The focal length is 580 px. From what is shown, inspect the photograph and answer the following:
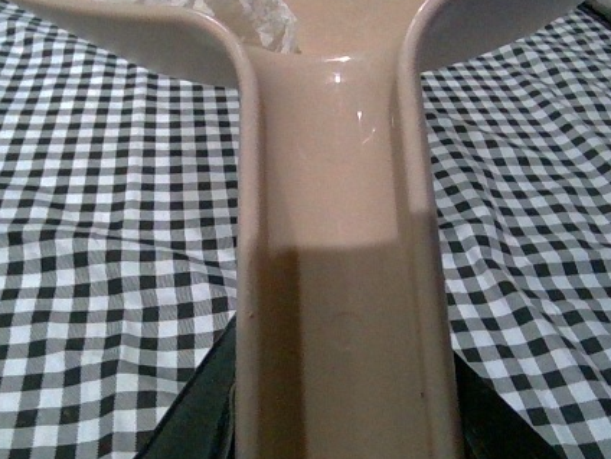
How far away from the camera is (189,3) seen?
144 mm

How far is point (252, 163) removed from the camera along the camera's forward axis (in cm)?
8.7

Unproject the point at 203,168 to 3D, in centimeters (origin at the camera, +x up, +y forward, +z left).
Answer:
(4.9, 45.5, 8.1)

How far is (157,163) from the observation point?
1.492 ft

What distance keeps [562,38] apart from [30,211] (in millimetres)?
622

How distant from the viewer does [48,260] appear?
0.362m

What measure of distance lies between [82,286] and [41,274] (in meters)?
0.029

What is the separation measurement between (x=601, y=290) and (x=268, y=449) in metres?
0.394

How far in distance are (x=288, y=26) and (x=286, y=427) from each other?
4.28 inches

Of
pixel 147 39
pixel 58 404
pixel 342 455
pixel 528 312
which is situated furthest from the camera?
pixel 528 312

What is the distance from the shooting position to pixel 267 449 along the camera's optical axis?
0.074 m

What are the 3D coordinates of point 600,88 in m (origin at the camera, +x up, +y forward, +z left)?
(0.149, 0.617, -0.312)

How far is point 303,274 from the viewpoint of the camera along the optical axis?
0.296 feet

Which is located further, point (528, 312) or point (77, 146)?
point (77, 146)

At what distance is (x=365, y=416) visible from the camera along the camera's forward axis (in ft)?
0.267

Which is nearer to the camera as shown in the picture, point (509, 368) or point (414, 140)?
point (414, 140)

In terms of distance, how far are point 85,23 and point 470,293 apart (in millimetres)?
328

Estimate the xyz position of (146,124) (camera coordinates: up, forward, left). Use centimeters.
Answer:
(9.1, 49.1, 13.9)

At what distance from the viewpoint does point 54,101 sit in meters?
0.503

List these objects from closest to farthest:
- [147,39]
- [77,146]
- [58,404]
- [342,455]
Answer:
[342,455], [147,39], [58,404], [77,146]

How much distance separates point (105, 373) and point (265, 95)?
0.828ft

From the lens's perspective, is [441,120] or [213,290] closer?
[213,290]

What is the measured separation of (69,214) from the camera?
0.402 metres
